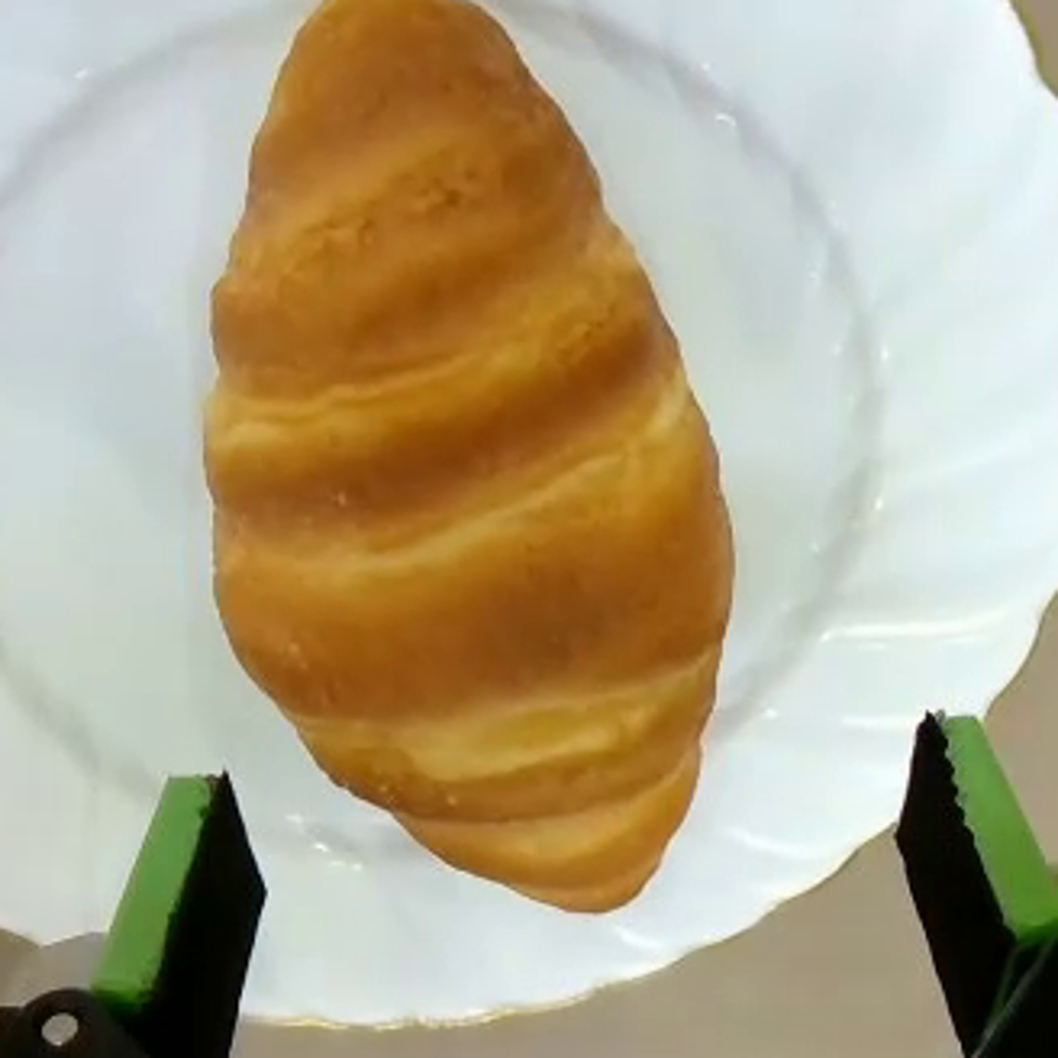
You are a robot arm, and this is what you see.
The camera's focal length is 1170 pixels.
How far should the jaws open to grab the bread (centimeters)? Digits only. -> 6.5
depth from camera for the bread
Use centimeters. Digits only. -> 13.3
